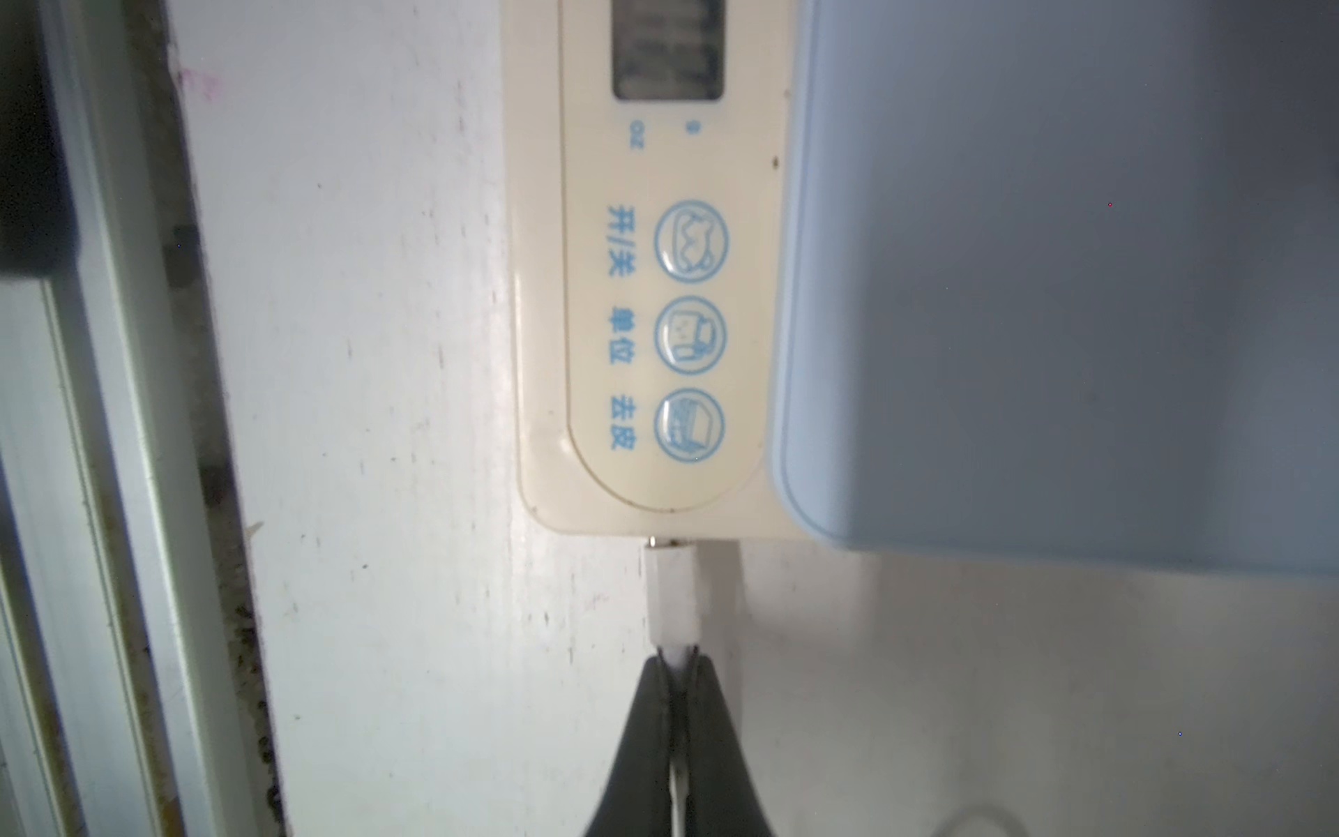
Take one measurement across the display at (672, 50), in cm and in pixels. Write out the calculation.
Real span ≈ 1.8 cm
Edge pixels: (612, 50), (724, 50)
Span in the image = 724 - 612 = 112 px
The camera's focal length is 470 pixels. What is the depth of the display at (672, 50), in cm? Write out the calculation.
Distance = focal length · real span / span in the image = 470 · 1.8 / 112 = 7.6 cm
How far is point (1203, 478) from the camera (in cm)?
6.8
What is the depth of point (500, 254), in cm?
9.9
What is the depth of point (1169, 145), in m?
0.06
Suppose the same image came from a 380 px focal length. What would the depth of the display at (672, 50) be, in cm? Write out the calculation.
Distance = focal length · real span / span in the image = 380 · 1.8 / 112 = 6.1 cm
